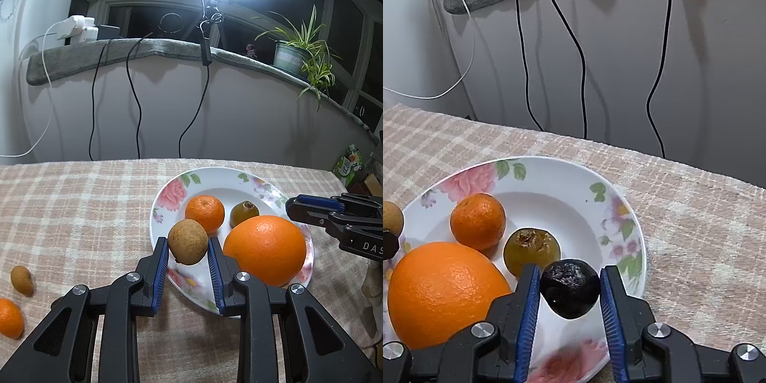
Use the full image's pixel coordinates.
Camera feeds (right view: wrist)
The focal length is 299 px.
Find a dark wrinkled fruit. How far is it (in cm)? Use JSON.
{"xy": [569, 289], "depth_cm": 10.9}
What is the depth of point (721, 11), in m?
0.256
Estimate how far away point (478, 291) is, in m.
0.117
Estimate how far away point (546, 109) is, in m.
0.520
